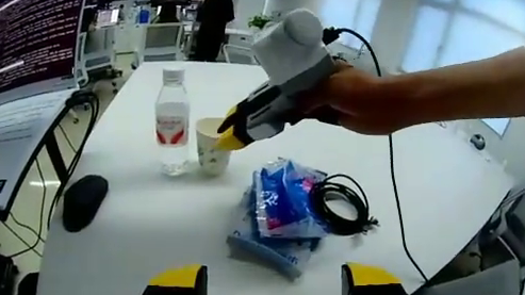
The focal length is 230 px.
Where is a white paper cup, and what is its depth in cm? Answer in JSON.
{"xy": [212, 160], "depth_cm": 34.9}
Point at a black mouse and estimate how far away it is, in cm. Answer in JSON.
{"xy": [84, 196], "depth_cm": 23.6}
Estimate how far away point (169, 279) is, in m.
0.085
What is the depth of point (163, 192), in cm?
31.7
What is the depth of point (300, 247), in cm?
28.6
